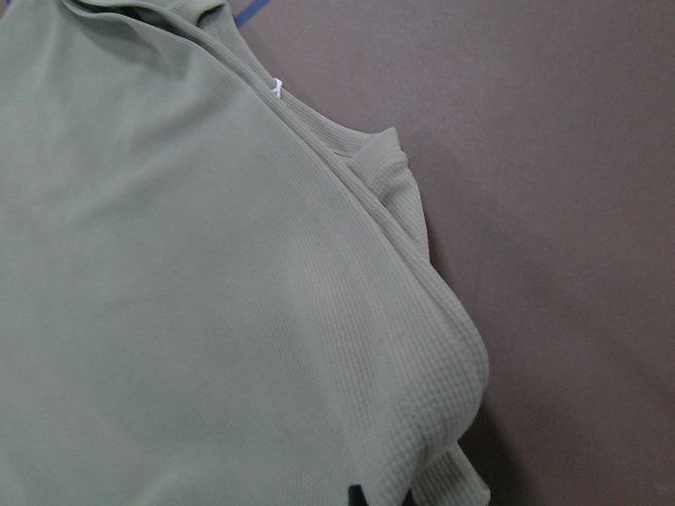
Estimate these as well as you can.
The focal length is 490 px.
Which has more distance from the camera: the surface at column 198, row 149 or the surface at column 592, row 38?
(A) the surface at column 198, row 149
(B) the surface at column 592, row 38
A

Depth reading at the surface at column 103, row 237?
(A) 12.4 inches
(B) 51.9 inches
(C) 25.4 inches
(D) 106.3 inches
A

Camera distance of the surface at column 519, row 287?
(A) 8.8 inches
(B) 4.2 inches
A

